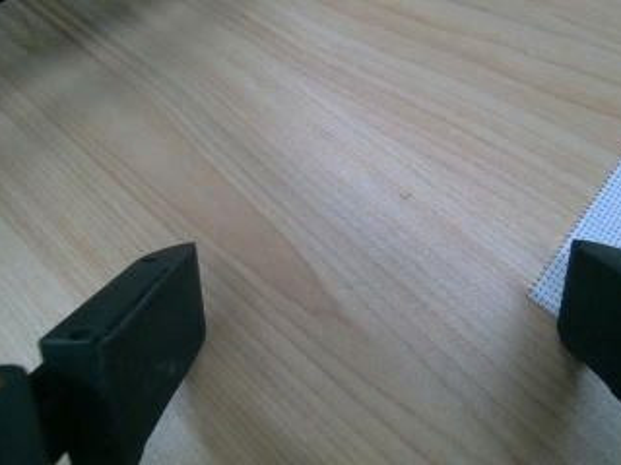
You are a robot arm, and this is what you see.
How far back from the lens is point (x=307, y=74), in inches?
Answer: Point (x=307, y=74) has a depth from the camera of 5.5 inches.
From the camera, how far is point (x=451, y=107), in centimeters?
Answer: In camera coordinates, point (x=451, y=107) has a depth of 12.8 centimeters.
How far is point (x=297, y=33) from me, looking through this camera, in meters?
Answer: Point (x=297, y=33) sits 0.149 meters from the camera.
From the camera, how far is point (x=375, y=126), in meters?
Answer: The camera is separated from point (x=375, y=126) by 0.127 meters.
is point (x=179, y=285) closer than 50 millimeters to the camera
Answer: No.
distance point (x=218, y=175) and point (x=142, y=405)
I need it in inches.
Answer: Measured in 3D, the distance from point (x=218, y=175) to point (x=142, y=405) is 2.8 inches.
